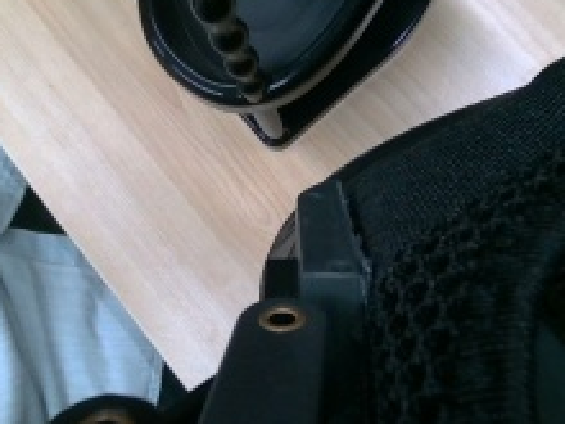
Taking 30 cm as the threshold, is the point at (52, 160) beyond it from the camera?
Yes.

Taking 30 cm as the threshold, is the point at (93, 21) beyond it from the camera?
Yes.

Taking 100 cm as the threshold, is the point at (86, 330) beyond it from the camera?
No.

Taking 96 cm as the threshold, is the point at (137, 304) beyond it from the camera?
No.

